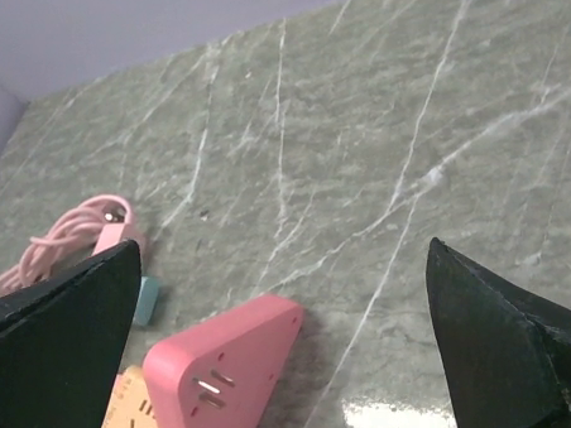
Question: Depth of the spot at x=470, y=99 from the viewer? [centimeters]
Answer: 41.9cm or so.

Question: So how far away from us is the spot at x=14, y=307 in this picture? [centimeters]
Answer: Roughly 9.5cm.

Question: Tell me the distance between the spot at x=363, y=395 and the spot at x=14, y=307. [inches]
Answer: Around 11.4in.

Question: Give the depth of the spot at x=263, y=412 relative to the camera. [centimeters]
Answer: It's 37.3cm away.

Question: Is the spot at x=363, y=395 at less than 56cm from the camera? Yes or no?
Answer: yes

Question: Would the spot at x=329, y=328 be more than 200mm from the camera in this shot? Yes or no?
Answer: yes

